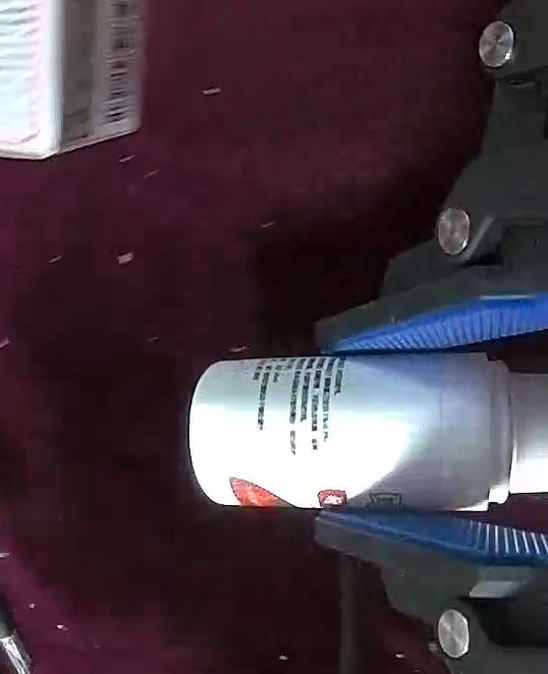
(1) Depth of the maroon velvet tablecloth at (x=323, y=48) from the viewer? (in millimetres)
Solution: 123 mm
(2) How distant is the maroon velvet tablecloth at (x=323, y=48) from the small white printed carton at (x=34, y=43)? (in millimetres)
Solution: 58 mm
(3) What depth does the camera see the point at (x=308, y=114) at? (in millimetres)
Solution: 130 mm
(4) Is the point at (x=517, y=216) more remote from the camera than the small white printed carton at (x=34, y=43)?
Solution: no
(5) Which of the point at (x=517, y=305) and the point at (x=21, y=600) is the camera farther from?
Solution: the point at (x=21, y=600)
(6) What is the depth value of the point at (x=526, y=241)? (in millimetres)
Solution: 77 mm
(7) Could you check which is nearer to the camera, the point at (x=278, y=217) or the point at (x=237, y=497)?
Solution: the point at (x=237, y=497)
